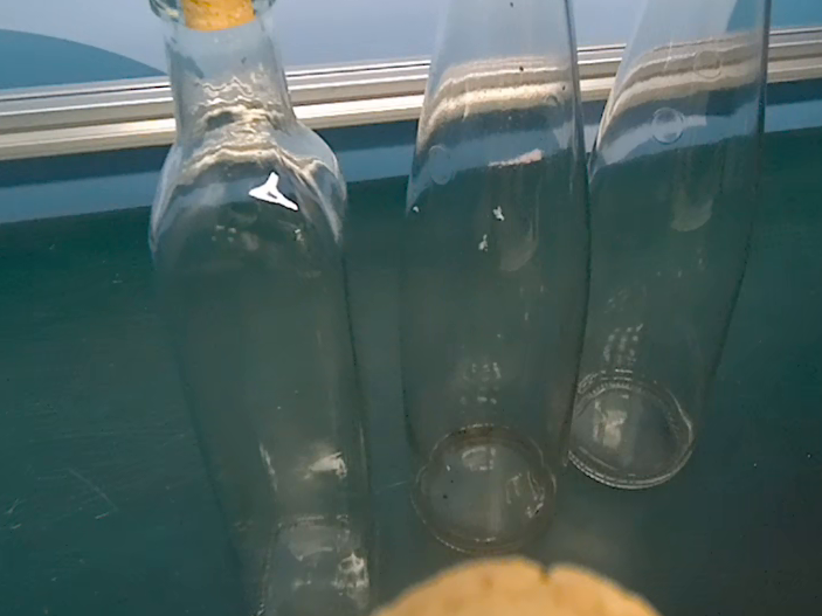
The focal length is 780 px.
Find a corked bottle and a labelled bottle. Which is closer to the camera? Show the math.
Corked bottle: at (492, 206), depth ≈ 24.9 cm
Labelled bottle: at (251, 196), depth ≈ 20.5 cm
Depths: 20.5 < 24.9
Closer: labelled bottle
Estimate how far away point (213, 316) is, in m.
0.216
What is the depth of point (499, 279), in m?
0.262
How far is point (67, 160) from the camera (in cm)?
50.5
